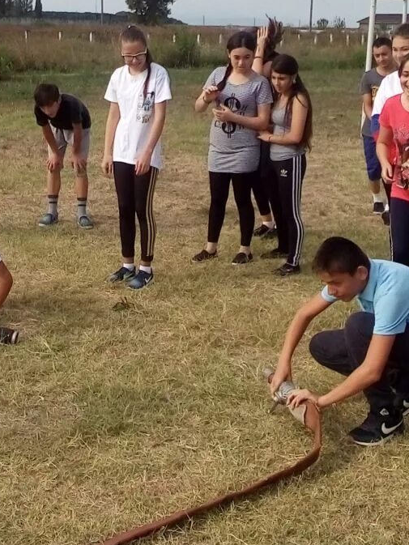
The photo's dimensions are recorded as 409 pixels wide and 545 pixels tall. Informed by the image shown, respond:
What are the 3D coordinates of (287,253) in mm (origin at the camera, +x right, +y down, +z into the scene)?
(561, -135, 5846)

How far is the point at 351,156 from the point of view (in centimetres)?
1114

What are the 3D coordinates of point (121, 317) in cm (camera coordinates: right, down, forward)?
(-47, 25, 480)

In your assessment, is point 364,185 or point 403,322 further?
point 364,185

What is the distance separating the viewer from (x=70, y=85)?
18.9 m

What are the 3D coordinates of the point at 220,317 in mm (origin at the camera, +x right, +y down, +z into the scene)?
(89, 248, 4844)

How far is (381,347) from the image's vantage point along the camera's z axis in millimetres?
3307

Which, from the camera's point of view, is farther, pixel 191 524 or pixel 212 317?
pixel 212 317

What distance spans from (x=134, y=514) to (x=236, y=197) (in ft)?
10.5

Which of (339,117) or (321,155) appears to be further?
(339,117)

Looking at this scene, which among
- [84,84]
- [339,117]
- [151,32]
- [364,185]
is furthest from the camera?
[151,32]

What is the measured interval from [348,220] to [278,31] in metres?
2.16

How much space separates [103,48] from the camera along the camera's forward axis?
1061 inches

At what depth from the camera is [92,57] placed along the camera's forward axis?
2476 cm

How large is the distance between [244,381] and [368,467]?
33.8 inches

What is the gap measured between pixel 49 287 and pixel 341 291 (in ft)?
8.27

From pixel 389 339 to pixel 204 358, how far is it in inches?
46.7

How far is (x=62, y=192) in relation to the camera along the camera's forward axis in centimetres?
833

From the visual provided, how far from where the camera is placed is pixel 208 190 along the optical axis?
28.9 ft

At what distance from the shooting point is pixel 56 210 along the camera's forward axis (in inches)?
278

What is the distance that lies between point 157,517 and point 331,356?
46.2 inches

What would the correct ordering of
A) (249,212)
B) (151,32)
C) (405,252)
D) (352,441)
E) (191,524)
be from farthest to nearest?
(151,32), (249,212), (405,252), (352,441), (191,524)

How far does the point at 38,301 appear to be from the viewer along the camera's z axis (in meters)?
5.03
